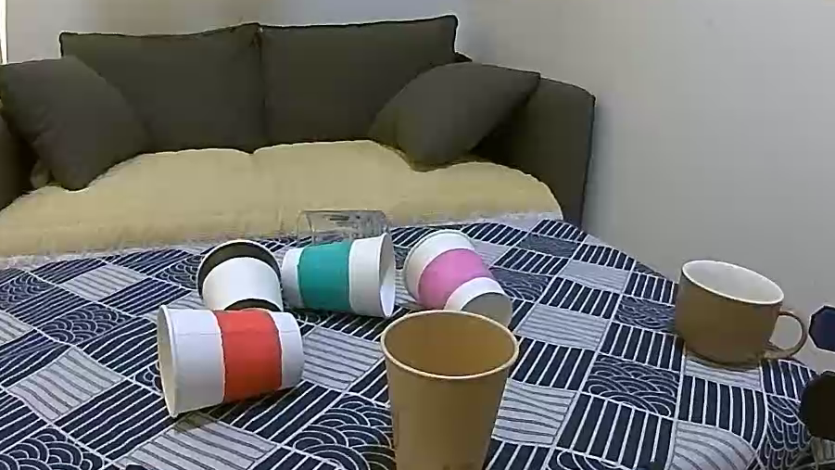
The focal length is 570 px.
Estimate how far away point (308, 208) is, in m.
1.018
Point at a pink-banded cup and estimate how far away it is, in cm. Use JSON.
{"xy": [454, 276], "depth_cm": 46.6}
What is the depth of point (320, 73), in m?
1.394
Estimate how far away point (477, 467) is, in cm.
31.1
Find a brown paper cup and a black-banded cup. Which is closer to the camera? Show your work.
Brown paper cup: at (447, 401), depth ≈ 27.3 cm
Black-banded cup: at (238, 276), depth ≈ 43.5 cm
Depths: 27.3 < 43.5
Answer: brown paper cup
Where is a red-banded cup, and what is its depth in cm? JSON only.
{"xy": [229, 358], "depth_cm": 35.2}
